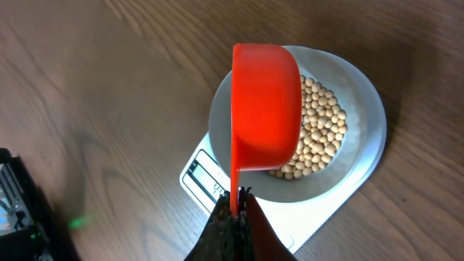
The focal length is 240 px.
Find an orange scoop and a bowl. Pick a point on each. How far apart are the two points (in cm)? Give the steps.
Orange scoop: pixel (266, 84), depth: about 9.2 cm
Bowl: pixel (322, 66), depth: about 17.6 cm
Offset in the image plane: about 6.3 cm
Depth offset = 17.6 - 9.2 = 8.4 cm
Distance = sqrt(offset in the image plane^2 + depth offset^2) = sqrt(6.3^2 + 8.4^2) = 10.5 cm
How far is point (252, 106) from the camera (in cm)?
9.0
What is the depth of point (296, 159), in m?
0.206
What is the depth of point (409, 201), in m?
0.208
